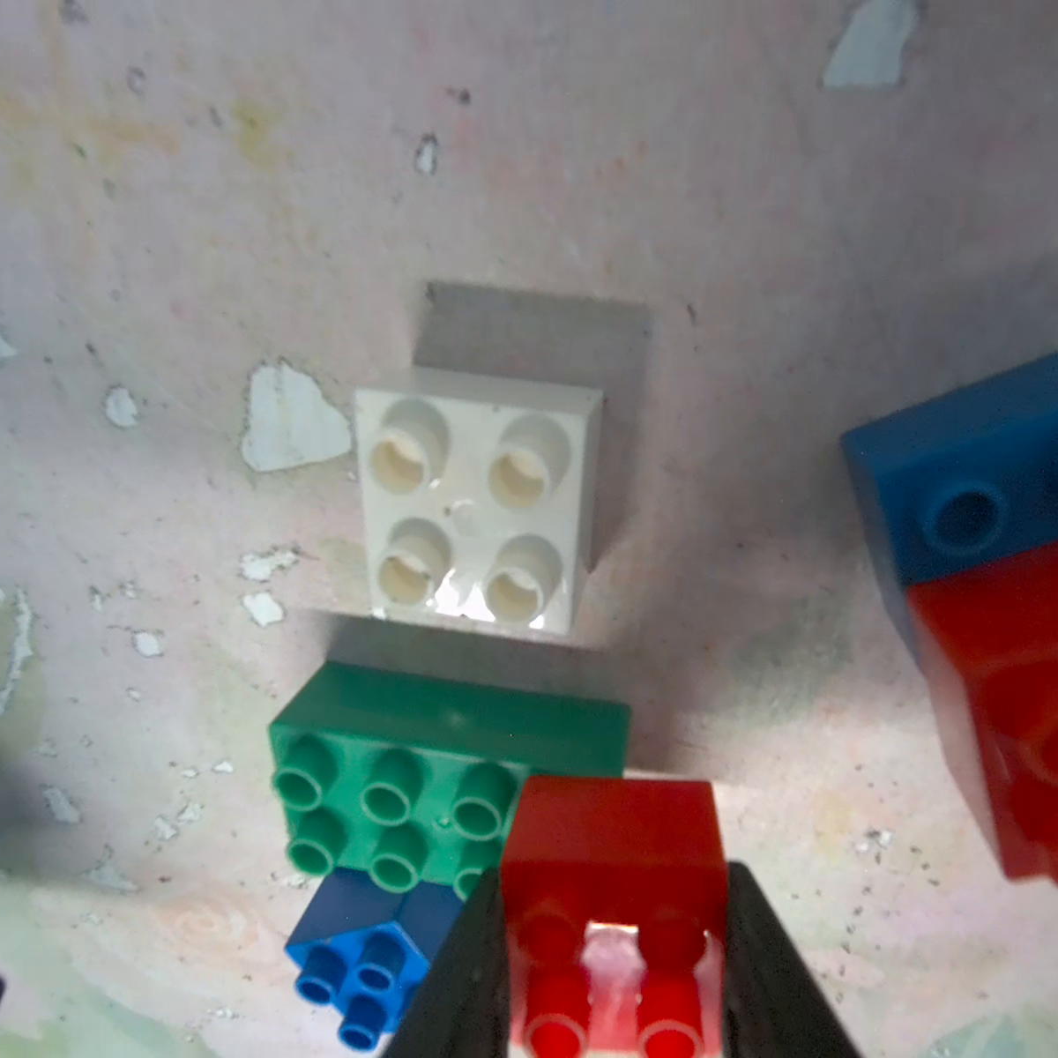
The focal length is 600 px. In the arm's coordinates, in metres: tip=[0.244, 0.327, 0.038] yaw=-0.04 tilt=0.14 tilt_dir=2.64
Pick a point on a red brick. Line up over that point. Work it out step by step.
Red brick: at (613, 850)
Going straight down, the gripper lands at: (599, 883)
Offset right in the picture: about 0.003 m
Offset up in the picture: about 0.012 m
Picture right, in the arm's axes = (cos(yaw), sin(yaw)) = (cos(-0.04), sin(-0.04)) = (0.999, -0.040)
Picture up, in the arm's axes = (-sin(yaw), cos(yaw)) = (0.040, 0.999)
Move = offset right * picture right + offset up * picture up = 0.003 * (0.999, -0.040) + 0.012 * (0.040, 0.999) = (0.003, 0.012) m
New position = tip + move = (0.244, 0.327) + (0.003, 0.012) = (0.247, 0.339) m
Distance to move = sqrt(0.003^2 + 0.012^2) = 0.012 m
Already lined up (within 0.02 m)? 0.012 < 0.02, so yes
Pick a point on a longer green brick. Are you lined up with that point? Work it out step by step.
Longer green brick: at (422, 790)
Going straight down, the gripper lands at: (599, 883)
Offset right in the picture: about -0.034 m
Offset up in the picture: about 0.002 m
Picture right, in the arm's axes = (cos(yaw), sin(yaw)) = (cos(-0.04), sin(-0.04)) = (0.999, -0.040)
Picture up, in the arm's axes = (-sin(yaw), cos(yaw)) = (0.040, 0.999)
Move = offset right * picture right + offset up * picture up = -0.034 * (0.999, -0.040) + 0.002 * (0.040, 0.999) = (-0.034, 0.003) m
New position = tip + move = (0.244, 0.327) + (-0.034, 0.003) = (0.210, 0.330) m
Distance to move = sqrt((-0.034)^2 + 0.003^2) = 0.034 m
Lined up (within 0.02 m)? 0.034 >= 0.02, so no
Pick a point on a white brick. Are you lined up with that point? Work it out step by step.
White brick: at (478, 501)
Going straight down, the gripper lands at: (599, 883)
Offset right in the picture: about -0.019 m
Offset up in the picture: about 0.055 m
Picture right, in the arm's axes = (cos(yaw), sin(yaw)) = (cos(-0.04), sin(-0.04)) = (0.999, -0.040)
Picture up, in the arm's axes = (-sin(yaw), cos(yaw)) = (0.040, 0.999)
Move = offset right * picture right + offset up * picture up = -0.019 * (0.999, -0.040) + 0.055 * (0.040, 0.999) = (-0.017, 0.056) m
New position = tip + move = (0.244, 0.327) + (-0.017, 0.056) = (0.227, 0.383) m
Distance to move = sqrt((-0.017)^2 + 0.056^2) = 0.059 m
Lined up (within 0.02 m)? 0.059 >= 0.02, so no
